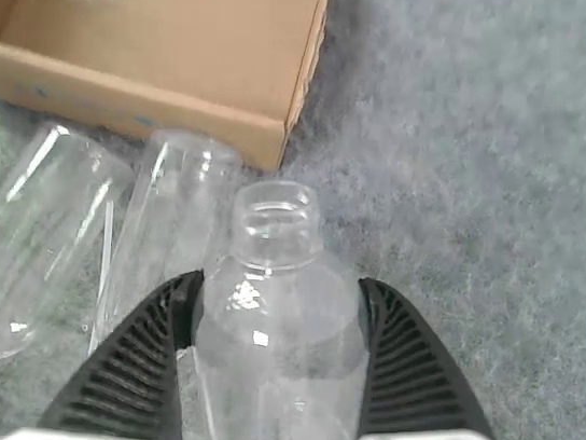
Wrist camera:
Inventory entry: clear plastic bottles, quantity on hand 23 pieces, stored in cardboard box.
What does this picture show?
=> It shows a gripper with black ridged fingers holding a clear bottle above a grey surface, with other clear containers and a cardboard box nearby.
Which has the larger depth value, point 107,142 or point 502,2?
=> point 502,2
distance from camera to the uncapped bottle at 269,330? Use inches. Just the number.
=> 5.2
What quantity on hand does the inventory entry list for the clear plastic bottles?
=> 23 pieces
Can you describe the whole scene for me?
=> Two black, ridged gripper fingers hold a clear, empty bottle with an open neck. To its left, more clear, cylinder-shaped items lie on a mottled grey surface that looks like carpet. Part of an open cardboard box is visible at the top left.
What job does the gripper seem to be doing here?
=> Gripping a clear bottle
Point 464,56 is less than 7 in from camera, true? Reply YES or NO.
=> NO
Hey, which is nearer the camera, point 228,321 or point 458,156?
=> point 228,321
